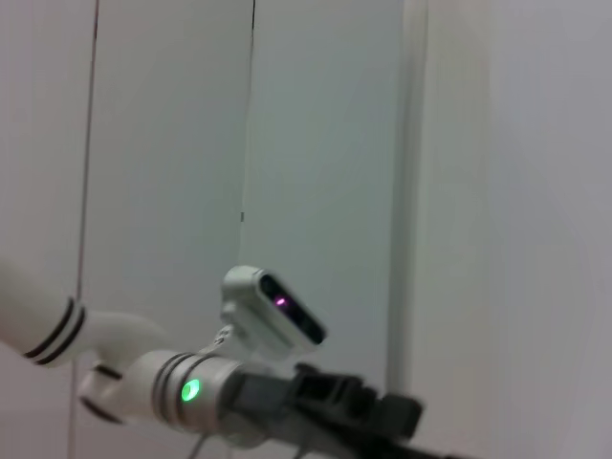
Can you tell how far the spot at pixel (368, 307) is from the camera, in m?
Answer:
I'd say 1.46 m.
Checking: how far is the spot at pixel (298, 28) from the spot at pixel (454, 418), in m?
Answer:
~0.98 m
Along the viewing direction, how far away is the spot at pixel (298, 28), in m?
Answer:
It's roughly 1.46 m from the lens.
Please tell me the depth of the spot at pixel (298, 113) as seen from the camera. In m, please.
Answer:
The depth is 1.47 m.
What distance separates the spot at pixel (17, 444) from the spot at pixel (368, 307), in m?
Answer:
Best guess: 0.89 m.
